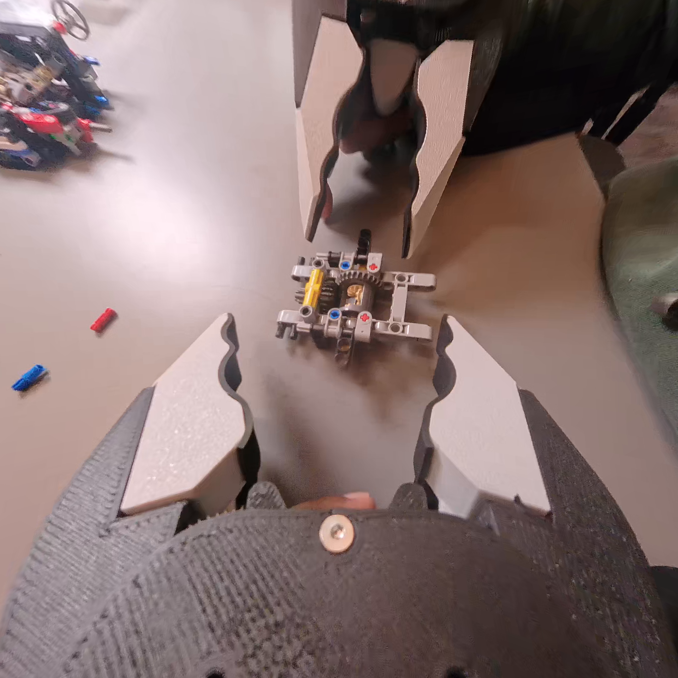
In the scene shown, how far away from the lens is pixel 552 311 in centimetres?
18.4

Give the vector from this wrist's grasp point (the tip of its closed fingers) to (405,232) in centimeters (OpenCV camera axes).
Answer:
(3.9, -4.7, 1.3)

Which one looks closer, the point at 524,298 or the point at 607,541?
the point at 607,541

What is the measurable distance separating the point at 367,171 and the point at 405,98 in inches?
2.12

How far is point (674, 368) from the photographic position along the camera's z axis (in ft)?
0.486

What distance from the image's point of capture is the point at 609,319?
0.602 feet

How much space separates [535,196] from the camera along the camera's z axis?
223mm

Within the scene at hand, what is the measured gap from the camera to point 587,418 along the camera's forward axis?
159 mm

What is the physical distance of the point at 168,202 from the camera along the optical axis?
0.687ft

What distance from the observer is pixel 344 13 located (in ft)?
0.453

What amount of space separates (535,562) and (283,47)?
1.409 feet

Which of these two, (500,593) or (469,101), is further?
(469,101)

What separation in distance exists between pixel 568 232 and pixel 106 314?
31.6 centimetres

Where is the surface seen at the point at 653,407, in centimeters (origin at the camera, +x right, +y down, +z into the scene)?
(17.9, 3.9, 16.2)

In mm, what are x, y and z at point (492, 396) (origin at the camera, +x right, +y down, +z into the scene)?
(45, 17, 84)

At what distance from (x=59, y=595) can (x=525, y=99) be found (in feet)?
1.196

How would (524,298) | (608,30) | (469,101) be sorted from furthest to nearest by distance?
(608,30)
(524,298)
(469,101)

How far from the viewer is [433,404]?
0.266 feet

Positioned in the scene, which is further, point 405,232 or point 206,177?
point 206,177

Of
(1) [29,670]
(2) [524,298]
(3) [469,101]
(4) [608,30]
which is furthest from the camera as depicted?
(4) [608,30]

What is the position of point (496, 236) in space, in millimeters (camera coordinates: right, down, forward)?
(115, -75, 207)

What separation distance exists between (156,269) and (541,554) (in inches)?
8.81

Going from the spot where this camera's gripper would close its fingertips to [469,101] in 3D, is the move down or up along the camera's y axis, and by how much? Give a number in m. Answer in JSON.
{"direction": "up", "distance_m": 0.104}

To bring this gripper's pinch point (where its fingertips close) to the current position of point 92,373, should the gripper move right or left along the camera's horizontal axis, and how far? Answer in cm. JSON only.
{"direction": "left", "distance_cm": 13.8}

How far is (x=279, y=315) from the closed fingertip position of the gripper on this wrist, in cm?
3.5

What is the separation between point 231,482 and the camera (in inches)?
2.68

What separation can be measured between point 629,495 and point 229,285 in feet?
0.818
